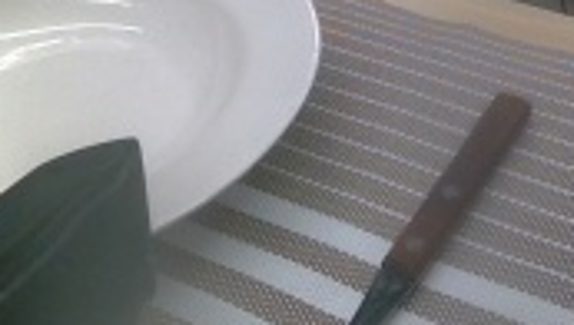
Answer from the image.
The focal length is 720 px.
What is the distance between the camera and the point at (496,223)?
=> 9.7 inches.
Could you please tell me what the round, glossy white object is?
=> A plate or shallow bowl
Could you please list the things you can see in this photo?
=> White dish, wooden-handled utensil, striped placemat, dark gripper finger
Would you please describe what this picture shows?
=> A white dish and a utensil with a brown wooden handle rest on a striped placemat, with a dark gripper finger at the lower left.
